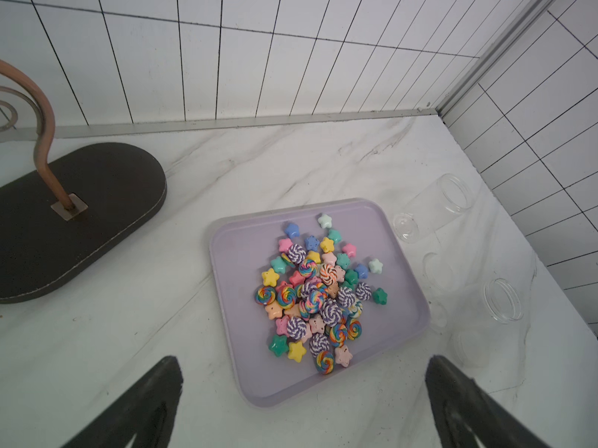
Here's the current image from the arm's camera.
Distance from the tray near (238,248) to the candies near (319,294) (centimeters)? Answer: 12.2
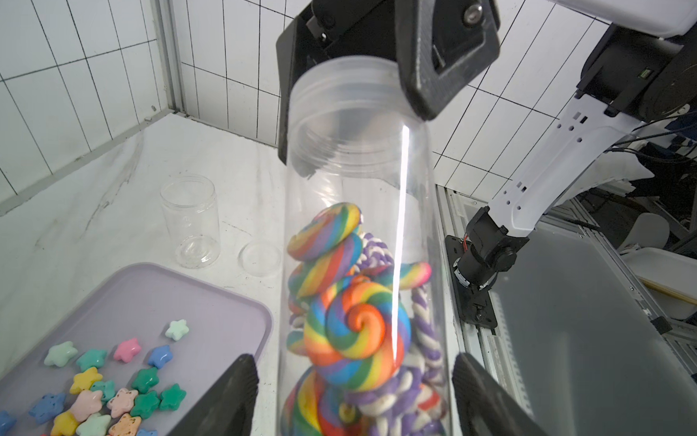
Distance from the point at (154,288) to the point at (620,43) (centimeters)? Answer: 63.2
